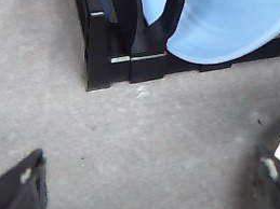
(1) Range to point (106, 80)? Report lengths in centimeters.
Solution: Its depth is about 32.5 centimeters.
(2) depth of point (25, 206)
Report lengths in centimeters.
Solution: Around 10.7 centimeters.
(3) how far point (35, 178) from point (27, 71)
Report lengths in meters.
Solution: My estimate is 0.230 meters.
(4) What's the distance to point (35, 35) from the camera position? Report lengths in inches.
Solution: Point (35, 35) sits about 13.7 inches away.
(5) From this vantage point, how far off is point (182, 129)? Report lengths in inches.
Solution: It's 12.7 inches away.
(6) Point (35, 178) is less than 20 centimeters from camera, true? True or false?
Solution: true
